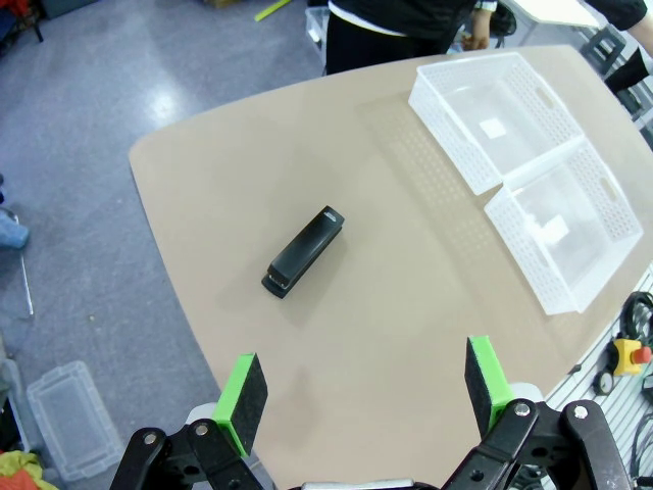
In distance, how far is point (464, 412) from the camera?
417 mm

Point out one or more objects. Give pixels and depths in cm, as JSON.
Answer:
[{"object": "stapler", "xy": [303, 251], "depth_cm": 39.4}]

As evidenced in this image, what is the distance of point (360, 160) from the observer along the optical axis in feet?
1.68

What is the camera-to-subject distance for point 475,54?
0.67m

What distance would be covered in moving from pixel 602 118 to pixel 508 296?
0.64m

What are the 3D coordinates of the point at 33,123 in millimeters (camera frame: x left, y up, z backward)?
(1538, 667, -1410)

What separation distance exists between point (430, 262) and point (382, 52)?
491 mm

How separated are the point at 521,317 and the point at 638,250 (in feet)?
1.33

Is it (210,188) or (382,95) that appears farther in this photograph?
(382,95)

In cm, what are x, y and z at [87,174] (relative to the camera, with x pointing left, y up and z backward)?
(106.2, 33.9, -137.6)

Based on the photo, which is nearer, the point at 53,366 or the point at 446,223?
the point at 446,223

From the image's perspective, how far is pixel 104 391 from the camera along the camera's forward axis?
1097mm

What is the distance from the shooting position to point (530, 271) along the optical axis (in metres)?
0.48

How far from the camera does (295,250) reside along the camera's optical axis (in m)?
0.39

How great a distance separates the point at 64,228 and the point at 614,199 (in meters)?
1.79

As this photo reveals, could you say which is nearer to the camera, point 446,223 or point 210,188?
point 210,188

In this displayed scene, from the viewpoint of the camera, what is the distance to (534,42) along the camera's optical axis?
87.45 inches

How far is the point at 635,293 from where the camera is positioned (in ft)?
2.25
